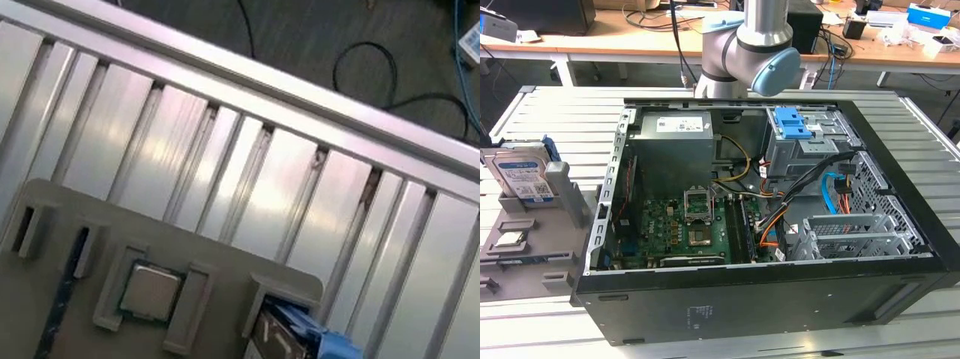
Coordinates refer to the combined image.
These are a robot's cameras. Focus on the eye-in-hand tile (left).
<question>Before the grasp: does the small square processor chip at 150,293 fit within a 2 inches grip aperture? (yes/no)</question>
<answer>yes</answer>
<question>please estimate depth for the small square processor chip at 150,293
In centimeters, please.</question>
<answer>31.8 centimeters.</answer>
